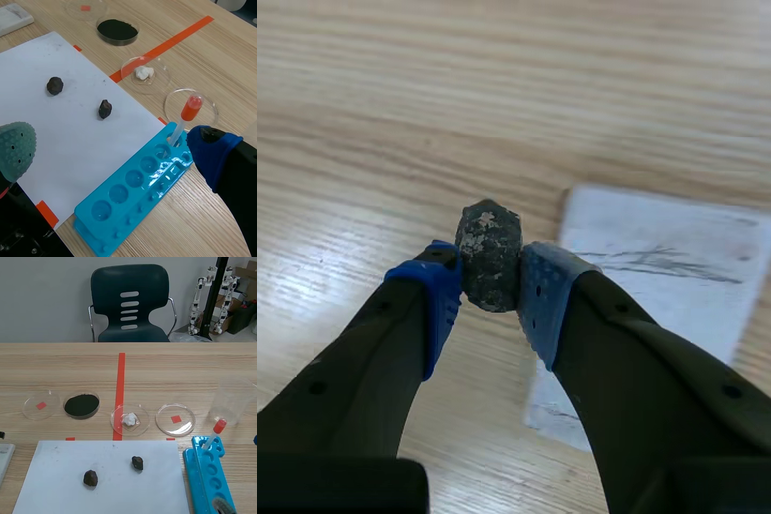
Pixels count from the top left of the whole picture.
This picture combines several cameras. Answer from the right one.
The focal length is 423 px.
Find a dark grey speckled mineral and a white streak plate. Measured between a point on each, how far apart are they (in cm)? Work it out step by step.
Dark grey speckled mineral: pixel (489, 253), depth ~ 13.8 cm
White streak plate: pixel (655, 287), depth ~ 13.6 cm
Difference across the image ~ 5.5 cm
Depth difference = 13.8 - 13.6 = 0.2 cm
Distance = sqrt(difference across the image**2 + depth difference**2) = sqrt(5.5**2 + 0.2**2) = 5.5 cm
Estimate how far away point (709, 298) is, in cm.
13.1
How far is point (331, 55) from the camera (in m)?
0.168
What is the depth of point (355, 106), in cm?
17.1
